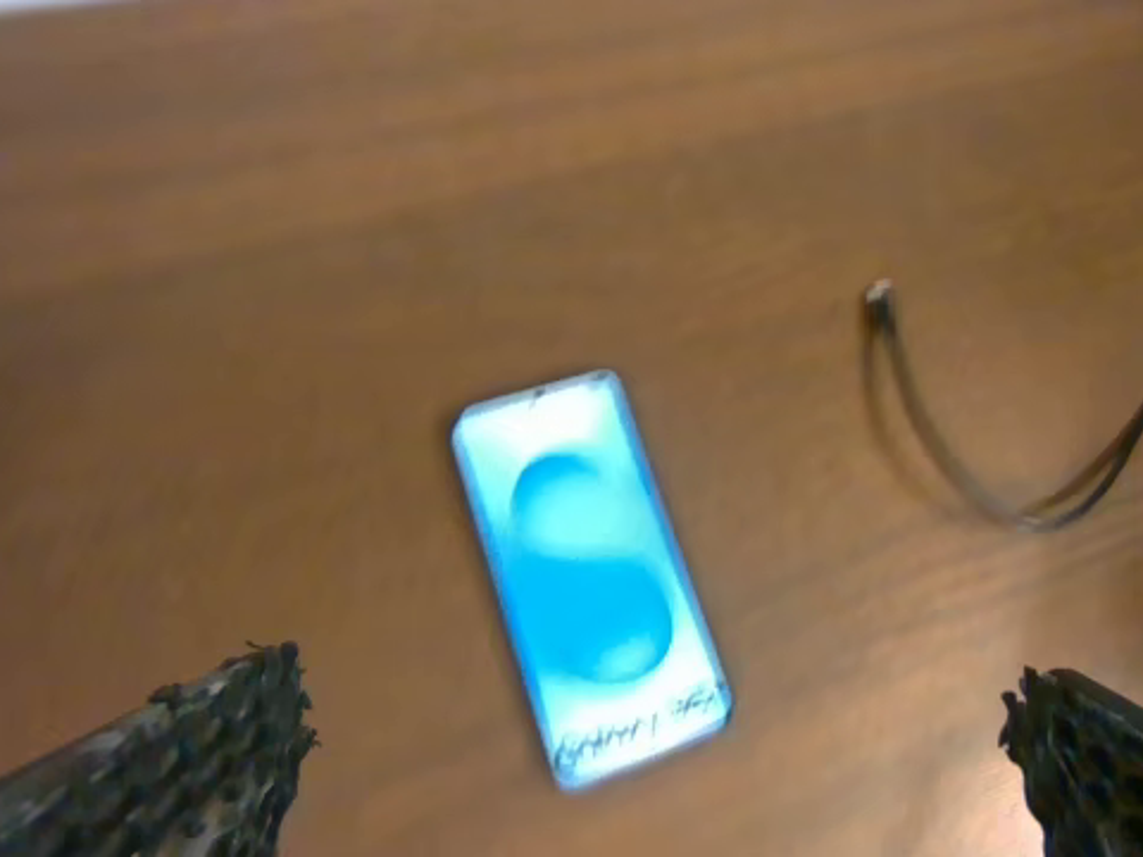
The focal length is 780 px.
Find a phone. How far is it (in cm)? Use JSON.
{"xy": [622, 679], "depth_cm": 31.1}
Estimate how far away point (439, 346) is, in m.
0.348
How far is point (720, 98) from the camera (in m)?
0.421
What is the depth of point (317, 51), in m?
0.385
